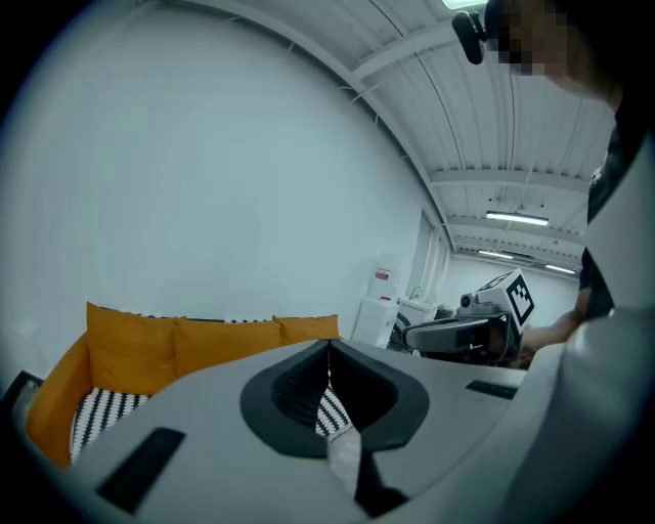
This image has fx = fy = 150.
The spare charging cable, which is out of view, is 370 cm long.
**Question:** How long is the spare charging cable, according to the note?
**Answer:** 370 cm

**Question:** How far is it from point (248, 370) over to the cushions at (205, 343) in millimeters? Reply in plain English.
**Answer:** The distance is about 745 millimetres.

**Question:** depth from camera for point (338, 273)
(Unit: millimeters) Reply in plain English.
**Answer:** Roughly 1299 millimetres.

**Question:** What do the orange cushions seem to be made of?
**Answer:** Fabric

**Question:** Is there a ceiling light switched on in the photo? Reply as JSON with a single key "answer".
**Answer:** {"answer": "yes"}

**Question:** Determine whether point (356, 317) or the cushions at (205, 343) is closer to the camera. Reply in plain English.
**Answer:** Should be the cushions at (205, 343).

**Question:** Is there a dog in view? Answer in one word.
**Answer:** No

